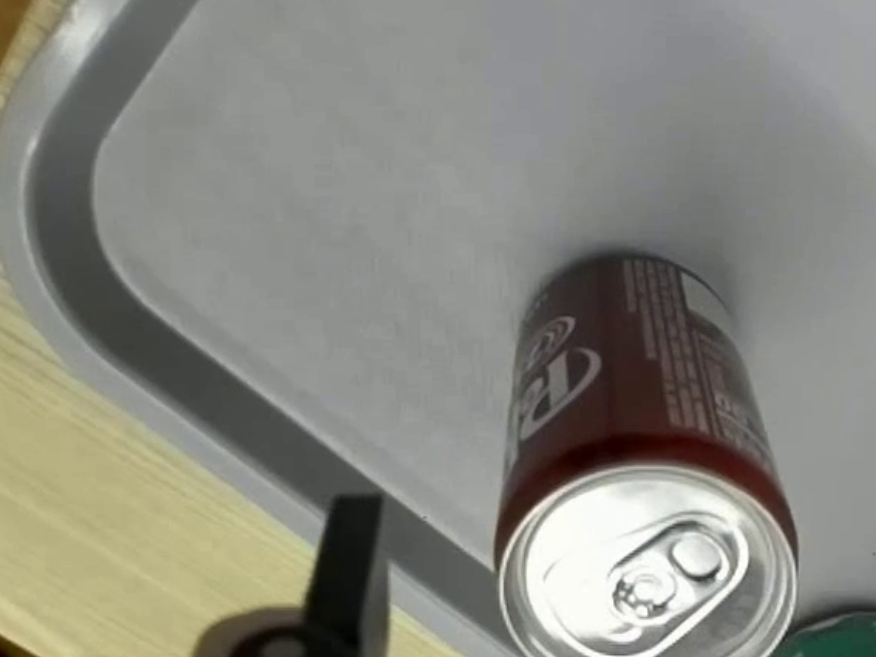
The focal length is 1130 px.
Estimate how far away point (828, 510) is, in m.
0.32
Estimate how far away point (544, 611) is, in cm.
21.3
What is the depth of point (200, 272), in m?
0.30
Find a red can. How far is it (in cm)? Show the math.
Position in the image: (648, 419)
Endpoints: (504, 478), (779, 478)
Apparent size = 779 - 504 = 275 px
True size ~ 5.1 cm
Depth = focal length * true size / apparent size = 1130 * 5.1 / 275 = 21.0 cm
